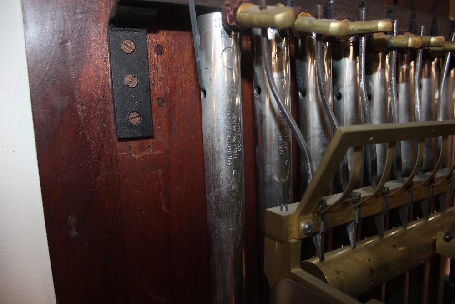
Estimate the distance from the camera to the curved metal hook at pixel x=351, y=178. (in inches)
14.6 inches
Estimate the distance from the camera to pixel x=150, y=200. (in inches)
17.8 inches
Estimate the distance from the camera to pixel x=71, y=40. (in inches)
15.8 inches
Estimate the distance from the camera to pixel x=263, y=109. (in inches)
17.5 inches
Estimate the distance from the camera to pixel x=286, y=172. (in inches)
17.9 inches
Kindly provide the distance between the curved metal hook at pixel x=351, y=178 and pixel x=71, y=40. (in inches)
11.1 inches
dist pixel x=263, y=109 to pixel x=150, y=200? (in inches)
6.0 inches
